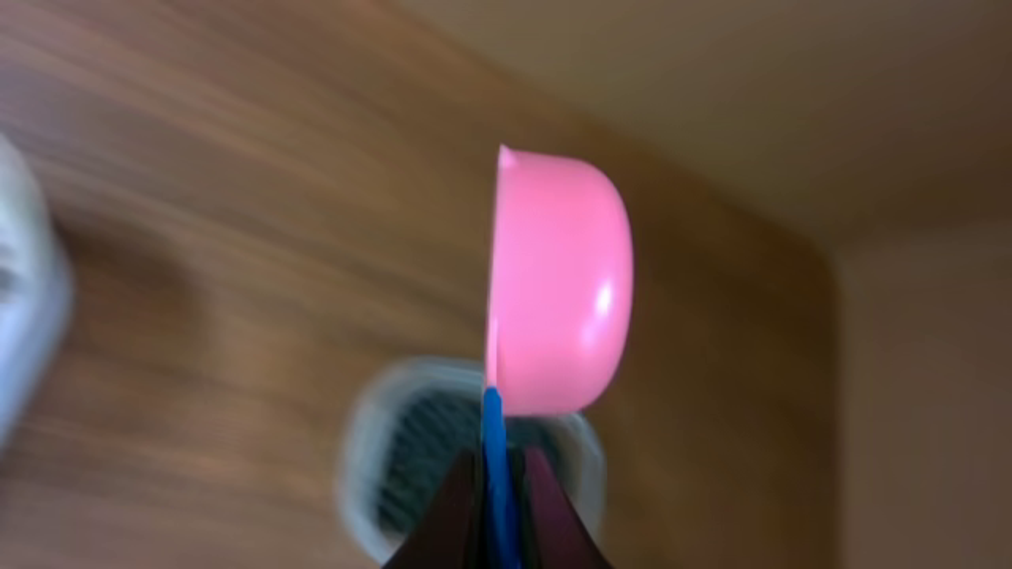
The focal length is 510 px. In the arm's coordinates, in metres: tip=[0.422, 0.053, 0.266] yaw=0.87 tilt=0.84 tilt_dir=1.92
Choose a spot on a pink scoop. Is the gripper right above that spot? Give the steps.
Pink scoop: pixel (560, 294)
Where the gripper would land: (292, 438)
Offset right in the image: about 0.010 m
Offset up in the image: about 0.033 m
Image right, in the arm's axes = (cos(yaw), sin(yaw)) = (cos(0.87), sin(0.87)) = (0.645, 0.764)
Image up, in the arm's axes = (-sin(yaw), cos(yaw)) = (-0.764, 0.645)
Move = offset right * image right + offset up * image up = 0.010 * (0.645, 0.764) + 0.033 * (-0.764, 0.645) = (-0.019, 0.029) m
Goal = tip + move = (0.422, 0.053) + (-0.019, 0.029) = (0.403, 0.082) m
Distance to move = sqrt((-0.019)^2 + 0.029^2) = 0.035 m
Lined up (within 0.02 m)? 0.035 >= 0.02, so no
